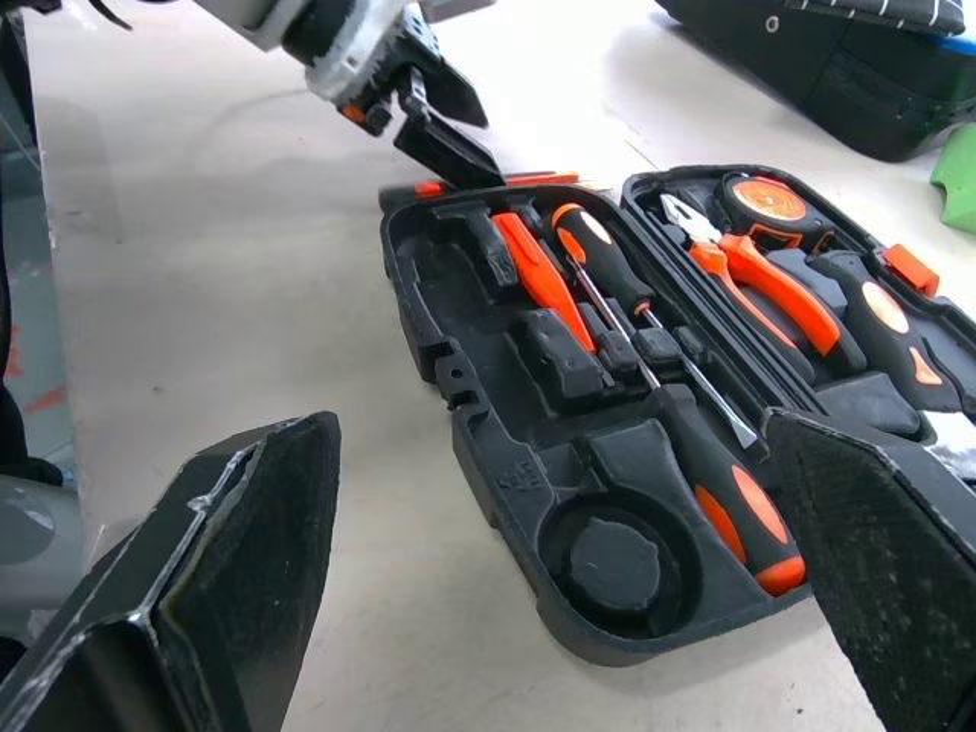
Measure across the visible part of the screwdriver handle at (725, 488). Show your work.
True span ≈ 2.3 cm
Edge pixels: (701, 506), (748, 472)
Span in the image = sqrt((748 - 701)^2 + (506 - 472)^2) = 58 px
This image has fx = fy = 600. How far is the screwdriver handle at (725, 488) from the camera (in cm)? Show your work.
Depth = focal length * true span / span in the image = 600 * 2.3 / 58 = 23.8 cm
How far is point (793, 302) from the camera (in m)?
0.307
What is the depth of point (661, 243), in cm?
31.9
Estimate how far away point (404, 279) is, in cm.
28.0
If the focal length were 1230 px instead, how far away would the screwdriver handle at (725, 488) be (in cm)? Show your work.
Depth = focal length * true span / span in the image = 1230 * 2.3 / 58 = 48.8 cm
